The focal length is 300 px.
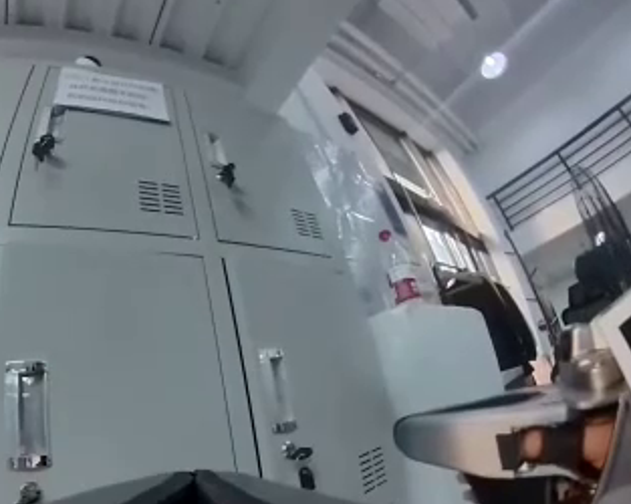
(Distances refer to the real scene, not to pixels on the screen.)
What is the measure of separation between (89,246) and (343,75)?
4.652m

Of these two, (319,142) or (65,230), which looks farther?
(319,142)

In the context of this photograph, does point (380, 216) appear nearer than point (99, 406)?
No

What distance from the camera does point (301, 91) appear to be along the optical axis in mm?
2474

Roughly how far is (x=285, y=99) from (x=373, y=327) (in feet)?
4.938

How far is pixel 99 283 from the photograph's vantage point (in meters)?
0.288

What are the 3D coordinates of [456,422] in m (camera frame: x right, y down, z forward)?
(0.081, 0.083, 0.151)

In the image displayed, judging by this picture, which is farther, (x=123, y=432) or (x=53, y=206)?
(x=53, y=206)

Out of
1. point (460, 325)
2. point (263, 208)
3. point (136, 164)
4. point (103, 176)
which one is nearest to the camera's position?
point (103, 176)

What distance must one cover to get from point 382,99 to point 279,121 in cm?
463.8

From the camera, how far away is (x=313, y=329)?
1.564 feet

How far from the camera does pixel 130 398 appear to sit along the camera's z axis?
0.798ft

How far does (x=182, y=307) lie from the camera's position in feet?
1.129

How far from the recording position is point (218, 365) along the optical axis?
1.099 ft

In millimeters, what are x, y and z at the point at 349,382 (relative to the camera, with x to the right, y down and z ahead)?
(63, 201, 473)

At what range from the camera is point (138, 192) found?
15.59 inches

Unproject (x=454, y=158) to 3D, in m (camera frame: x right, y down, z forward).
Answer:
(2.637, -1.785, 6.083)

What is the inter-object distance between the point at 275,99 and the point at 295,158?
1146mm

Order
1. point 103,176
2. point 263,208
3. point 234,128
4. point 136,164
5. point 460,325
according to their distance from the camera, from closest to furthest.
point 103,176, point 136,164, point 263,208, point 234,128, point 460,325

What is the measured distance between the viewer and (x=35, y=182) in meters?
0.296

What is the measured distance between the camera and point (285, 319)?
0.448m

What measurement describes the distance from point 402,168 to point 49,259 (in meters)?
4.493

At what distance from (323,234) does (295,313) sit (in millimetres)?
214
